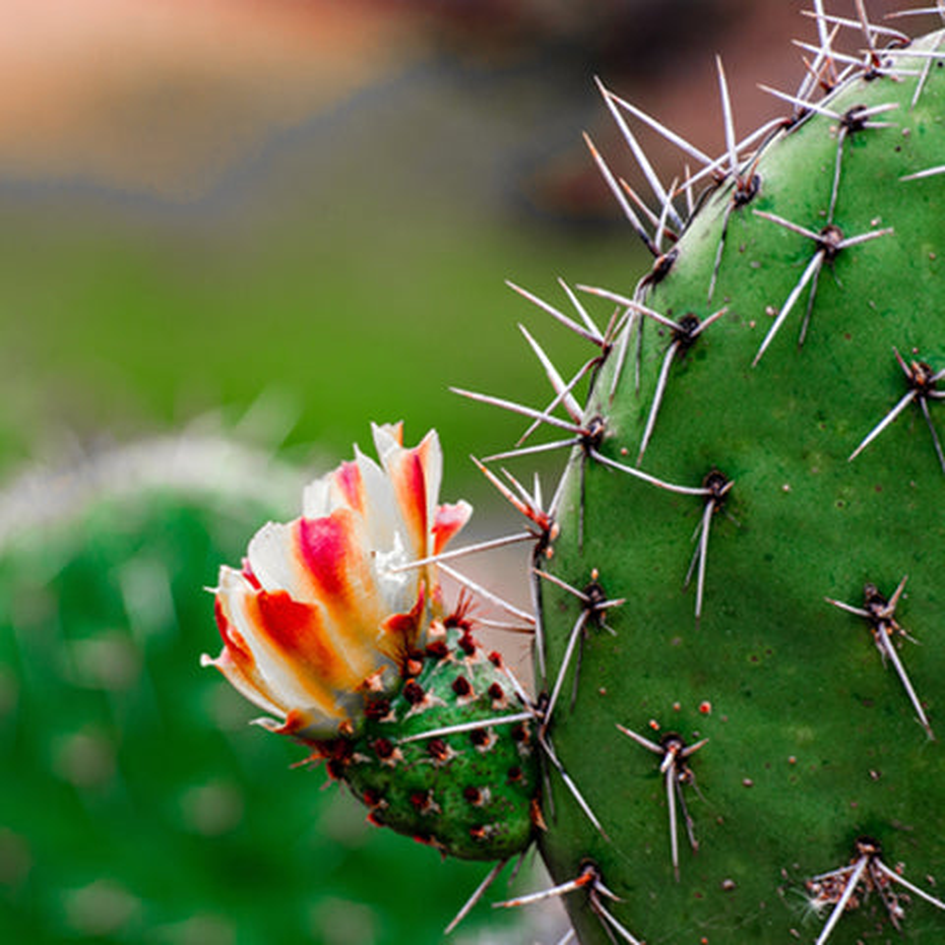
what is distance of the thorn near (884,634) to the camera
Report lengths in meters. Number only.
0.300
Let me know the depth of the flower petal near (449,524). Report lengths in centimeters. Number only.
33.5
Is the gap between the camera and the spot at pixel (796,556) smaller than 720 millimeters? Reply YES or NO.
YES.
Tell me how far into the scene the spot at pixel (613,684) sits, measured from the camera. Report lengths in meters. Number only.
0.318
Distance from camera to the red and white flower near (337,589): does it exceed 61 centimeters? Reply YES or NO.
NO.
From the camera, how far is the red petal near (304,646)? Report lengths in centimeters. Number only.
31.8
